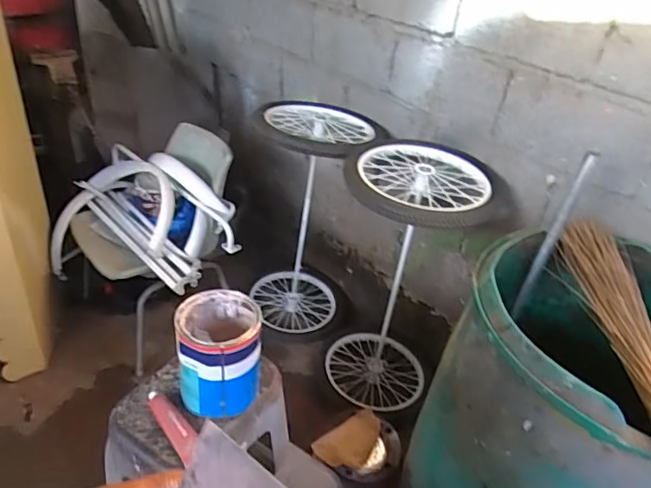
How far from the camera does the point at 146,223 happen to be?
1.766 m

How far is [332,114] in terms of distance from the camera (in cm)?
170.8

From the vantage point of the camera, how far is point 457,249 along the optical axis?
167.4cm

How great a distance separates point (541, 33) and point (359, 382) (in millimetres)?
1252

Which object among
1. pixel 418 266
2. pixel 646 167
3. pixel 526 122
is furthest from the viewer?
pixel 418 266

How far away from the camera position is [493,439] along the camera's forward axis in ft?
3.067

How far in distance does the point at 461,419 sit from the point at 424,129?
0.930m

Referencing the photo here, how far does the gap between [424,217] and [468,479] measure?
1.982ft

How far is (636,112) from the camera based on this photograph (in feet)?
3.674

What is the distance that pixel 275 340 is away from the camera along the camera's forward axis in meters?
1.987

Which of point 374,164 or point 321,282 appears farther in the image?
point 321,282

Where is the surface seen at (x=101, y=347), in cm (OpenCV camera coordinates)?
(-84.3, 38.9, 187.0)

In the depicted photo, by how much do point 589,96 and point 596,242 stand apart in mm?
356

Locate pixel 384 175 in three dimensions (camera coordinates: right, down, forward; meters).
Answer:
(0.164, -0.191, 1.371)

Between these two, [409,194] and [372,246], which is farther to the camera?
[372,246]

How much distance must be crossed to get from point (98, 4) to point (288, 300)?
5.134ft

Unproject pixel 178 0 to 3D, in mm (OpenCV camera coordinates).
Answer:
(-668, -1111, 2261)

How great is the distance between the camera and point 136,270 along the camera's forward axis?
161.4 centimetres

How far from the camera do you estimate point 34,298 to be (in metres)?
1.866

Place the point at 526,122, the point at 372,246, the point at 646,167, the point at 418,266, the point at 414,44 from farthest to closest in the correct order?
the point at 372,246 → the point at 418,266 → the point at 414,44 → the point at 526,122 → the point at 646,167

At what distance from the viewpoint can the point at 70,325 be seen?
1915 mm

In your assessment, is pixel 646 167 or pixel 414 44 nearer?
pixel 646 167

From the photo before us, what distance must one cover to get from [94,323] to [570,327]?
167.9 centimetres
